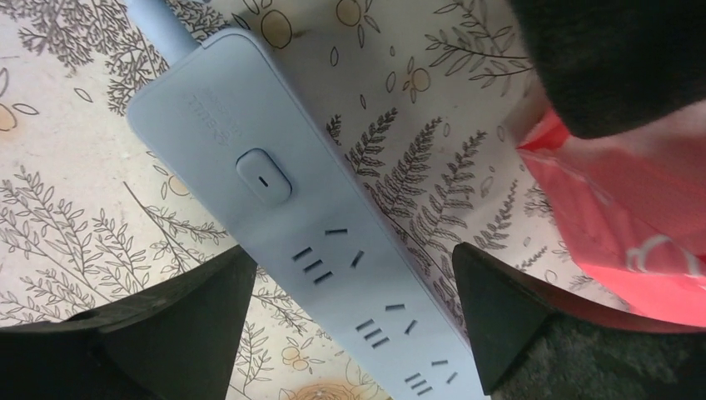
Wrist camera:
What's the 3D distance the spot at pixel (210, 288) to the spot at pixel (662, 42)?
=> Approximately 0.11 m
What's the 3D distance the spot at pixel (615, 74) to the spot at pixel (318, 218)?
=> Approximately 0.08 m
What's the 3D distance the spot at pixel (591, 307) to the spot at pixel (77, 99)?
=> Approximately 0.16 m
